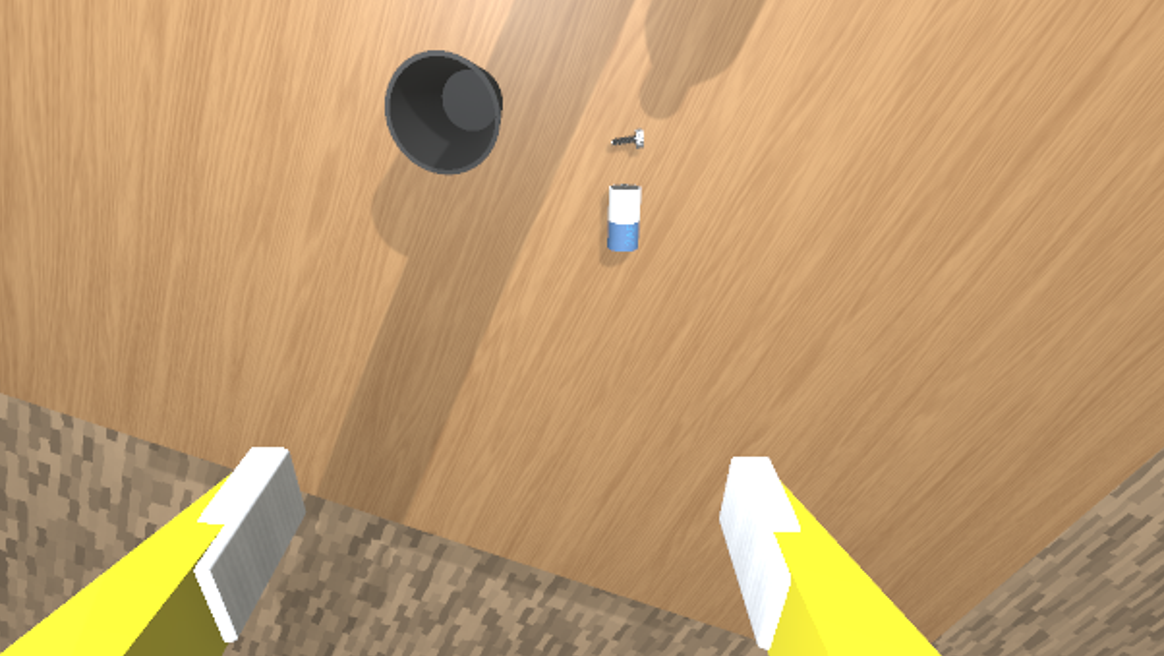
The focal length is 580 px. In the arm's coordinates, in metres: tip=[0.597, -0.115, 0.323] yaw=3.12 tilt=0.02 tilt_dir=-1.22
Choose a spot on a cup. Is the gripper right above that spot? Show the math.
Cup: at (443, 111)
Where the gripper would land: (558, 162)
Offset right in the image ≈ -0.089 m
Offset up in the image ≈ 0.037 m
Image right, in the arm's axes = (cos(yaw), sin(yaw)) = (cos(3.12), sin(3.12)) = (-1.000, 0.022)
Image up, in the arm's axes = (-sin(yaw), cos(yaw)) = (-0.022, -1.000)
Move = offset right × image right + offset up × image up = -0.089 × (-1.000, 0.022) + 0.037 × (-0.022, -1.000) = (0.088, -0.039) m
Goal = tip + move = (0.597, -0.115) + (0.088, -0.039) = (0.685, -0.154) m
Distance to move = √(0.088² + (-0.039)²) = 0.096 m
Lined up (within 0.02 m)? 0.096 ≥ 0.02, so no
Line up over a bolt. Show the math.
Bolt: at (631, 140)
Where the gripper would land: (558, 162)
Offset right in the image ≈ 0.058 m
Offset up in the image ≈ 0.020 m
Image right, in the arm's axes = (cos(yaw), sin(yaw)) = (cos(3.12), sin(3.12)) = (-1.000, 0.022)
Image up, in the arm's axes = (-sin(yaw), cos(yaw)) = (-0.022, -1.000)
Move = offset right × image right + offset up × image up = 0.058 × (-1.000, 0.022) + 0.020 × (-0.022, -1.000) = (-0.058, -0.019) m
Goal = tip + move = (0.597, -0.115) + (-0.058, -0.019) = (0.539, -0.134) m
Distance to move = √((-0.058)² + (-0.019)²) = 0.061 m
Lined up before the move (within 0.02 m)? 0.061 ≥ 0.02, so no
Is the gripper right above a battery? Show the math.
Battery: at (623, 217)
Where the gripper would land: (558, 162)
Offset right in the image ≈ 0.054 m
Offset up in the image ≈ -0.037 m
Image right, in the arm's axes = (cos(yaw), sin(yaw)) = (cos(3.12), sin(3.12)) = (-1.000, 0.022)
Image up, in the arm's axes = (-sin(yaw), cos(yaw)) = (-0.022, -1.000)
Move = offset right × image right + offset up × image up = 0.054 × (-1.000, 0.022) + (-0.037) × (-0.022, -1.000) = (-0.053, 0.038) m
Goal = tip + move = (0.597, -0.115) + (-0.053, 0.038) = (0.544, -0.077) m
Distance to move = √((-0.053)² + 0.038²) = 0.065 m
Lined up (within 0.02 m)? 0.065 ≥ 0.02, so no
